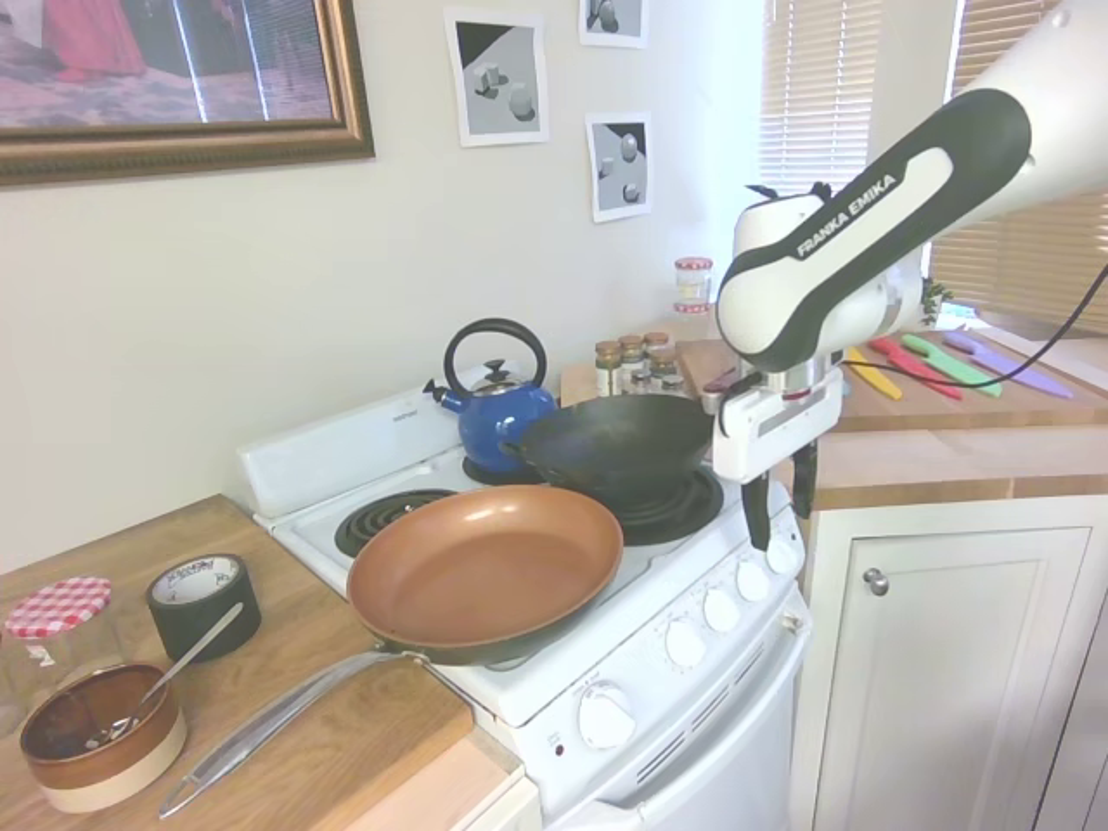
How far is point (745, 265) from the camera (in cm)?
53.1
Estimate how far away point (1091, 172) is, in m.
0.382
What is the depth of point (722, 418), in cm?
63.5
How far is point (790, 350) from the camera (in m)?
0.520
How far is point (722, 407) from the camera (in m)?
0.632
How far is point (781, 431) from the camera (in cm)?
67.9
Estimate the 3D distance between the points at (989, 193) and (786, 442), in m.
0.334
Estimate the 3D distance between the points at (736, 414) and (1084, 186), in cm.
30.8
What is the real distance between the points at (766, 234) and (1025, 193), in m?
0.239
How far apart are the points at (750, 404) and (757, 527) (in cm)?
14.9
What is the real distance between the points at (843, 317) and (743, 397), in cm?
14.5
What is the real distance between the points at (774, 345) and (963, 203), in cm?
15.8
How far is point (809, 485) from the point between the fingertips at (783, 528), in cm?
5.7
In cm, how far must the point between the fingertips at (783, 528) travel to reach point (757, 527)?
5.7
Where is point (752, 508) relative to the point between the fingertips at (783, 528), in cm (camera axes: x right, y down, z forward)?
-4.8, -2.9, -4.7
